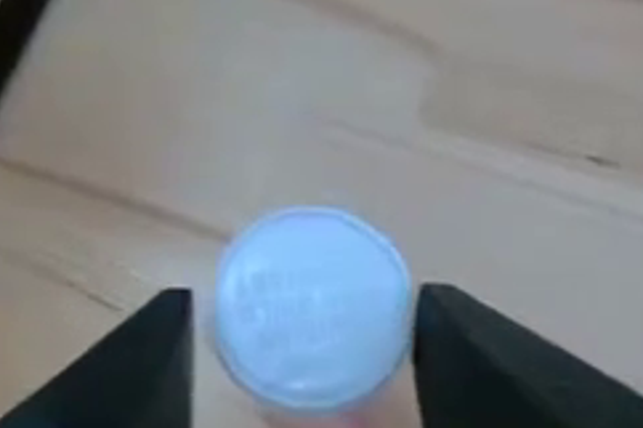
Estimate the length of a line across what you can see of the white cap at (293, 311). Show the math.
Actual size ~ 2.3 cm
Opposite edges: (216, 311), (407, 311)
Size in the image = 407 - 216 = 191 px
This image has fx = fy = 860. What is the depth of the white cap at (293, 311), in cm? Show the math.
Depth = focal length * actual size / size in the image = 860 * 2.3 / 191 = 10.4 cm
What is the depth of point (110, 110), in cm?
18.9
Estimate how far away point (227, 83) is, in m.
0.188
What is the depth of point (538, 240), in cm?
16.9
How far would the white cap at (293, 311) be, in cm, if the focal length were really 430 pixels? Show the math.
Depth = focal length * actual size / size in the image = 430 * 2.3 / 191 = 5.2 cm
